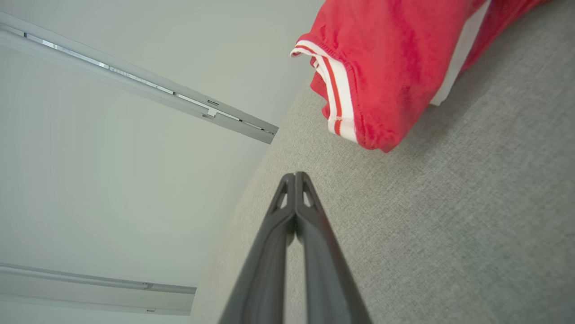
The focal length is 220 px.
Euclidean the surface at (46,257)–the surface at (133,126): 0.821 m.
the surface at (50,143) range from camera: 0.674 m.
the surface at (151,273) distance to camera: 1.107 m.
